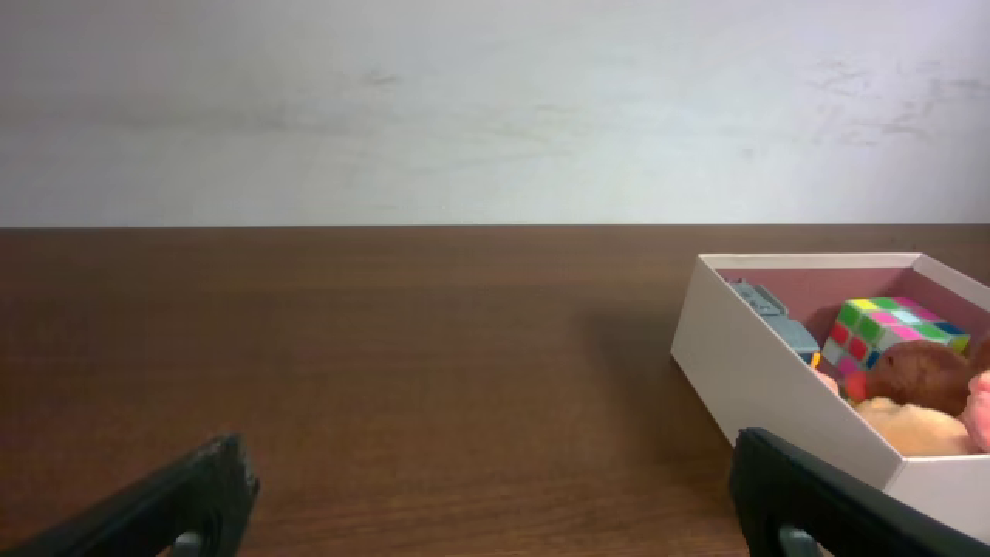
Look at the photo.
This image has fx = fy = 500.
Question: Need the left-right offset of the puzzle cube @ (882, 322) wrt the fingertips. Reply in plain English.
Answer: Compared with the fingertips, the puzzle cube @ (882, 322) sits off to the side by 29 cm right.

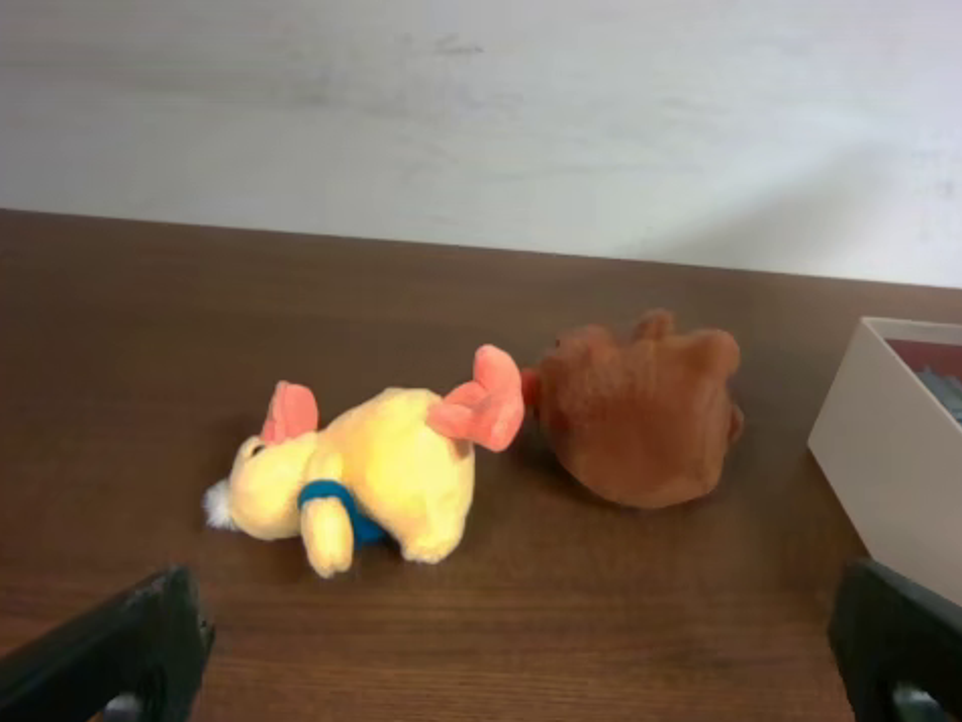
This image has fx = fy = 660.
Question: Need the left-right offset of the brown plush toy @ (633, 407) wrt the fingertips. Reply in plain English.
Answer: Compared with the fingertips, the brown plush toy @ (633, 407) sits off to the side by 5 cm right.

